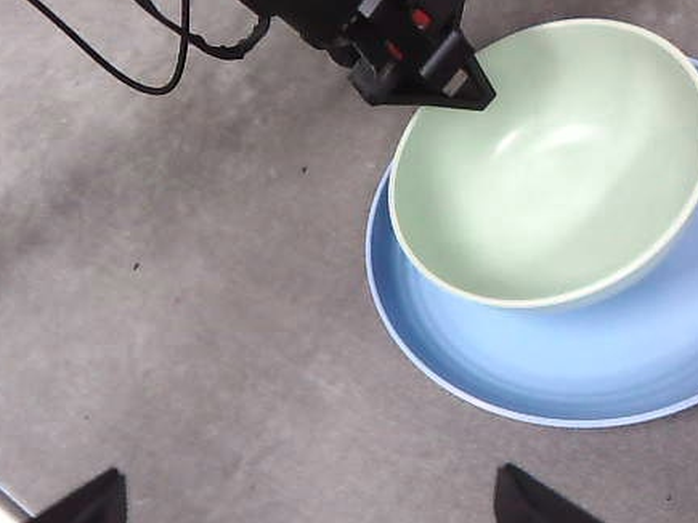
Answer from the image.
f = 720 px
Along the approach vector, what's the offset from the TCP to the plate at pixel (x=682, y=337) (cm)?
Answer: 19.7 cm
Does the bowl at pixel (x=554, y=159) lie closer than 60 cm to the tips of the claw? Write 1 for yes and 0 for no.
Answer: 1
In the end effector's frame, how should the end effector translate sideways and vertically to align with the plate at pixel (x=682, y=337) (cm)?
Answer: right by 16.7 cm, then down by 5.5 cm
